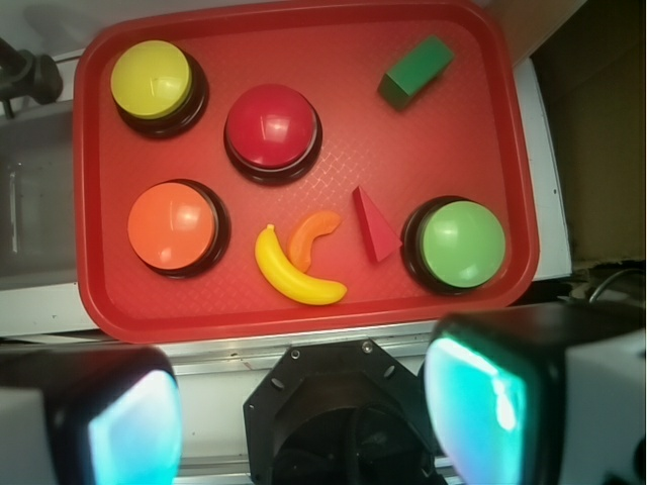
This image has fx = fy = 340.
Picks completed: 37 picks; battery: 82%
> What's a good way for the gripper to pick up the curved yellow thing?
Grip it gently across the middle of its curve, without knocking the orange piece next to it.
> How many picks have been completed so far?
So far, 37 picks have been completed.
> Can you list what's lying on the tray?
There are yellow, red, orange and green domed buttons, a toy banana, a small curved orange piece, a pinkish-red wedge and a green block.
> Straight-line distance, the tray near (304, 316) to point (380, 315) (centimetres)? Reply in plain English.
About 6.4 centimeters, straight-line.
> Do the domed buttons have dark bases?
Yes, the domed buttons sit on dark bases.
